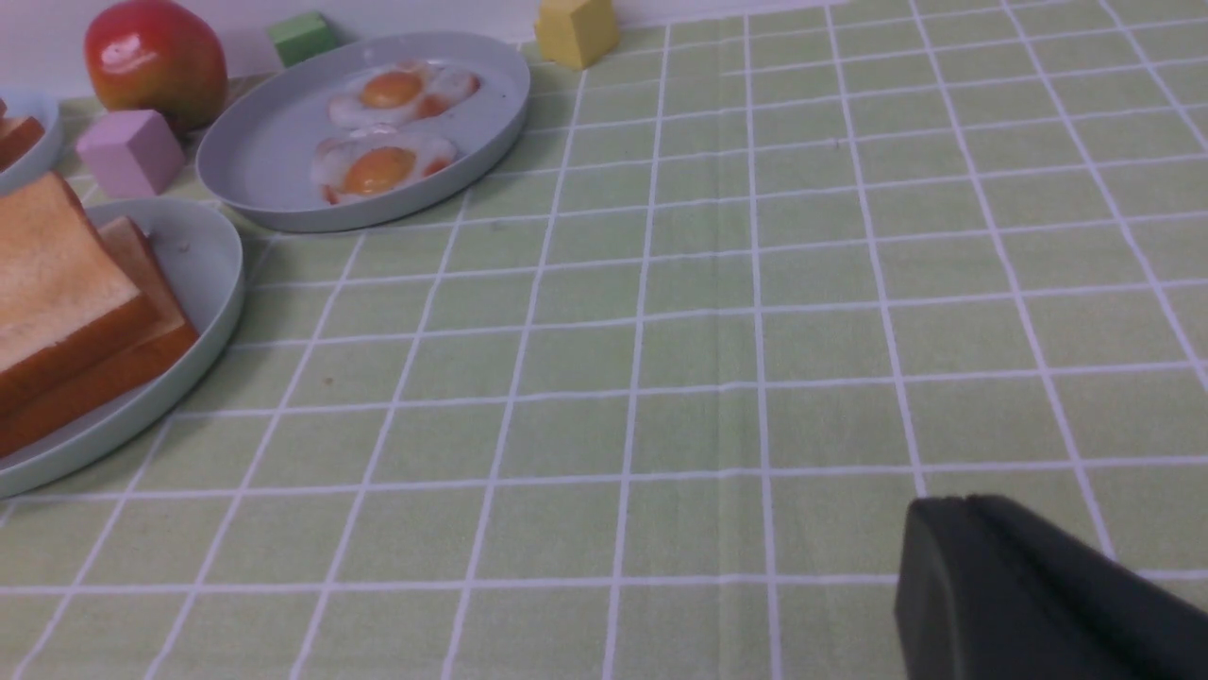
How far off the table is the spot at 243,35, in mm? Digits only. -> 22
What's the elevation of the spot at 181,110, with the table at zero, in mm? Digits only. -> 19
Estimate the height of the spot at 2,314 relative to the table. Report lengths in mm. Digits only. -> 44
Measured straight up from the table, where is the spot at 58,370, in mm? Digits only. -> 29
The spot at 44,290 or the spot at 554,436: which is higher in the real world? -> spot at 44,290
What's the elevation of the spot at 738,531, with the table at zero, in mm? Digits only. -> 0
